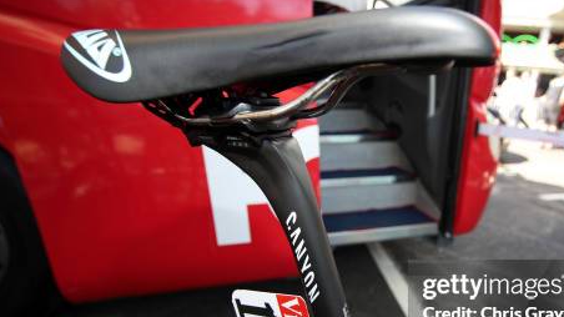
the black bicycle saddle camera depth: 22.7 cm
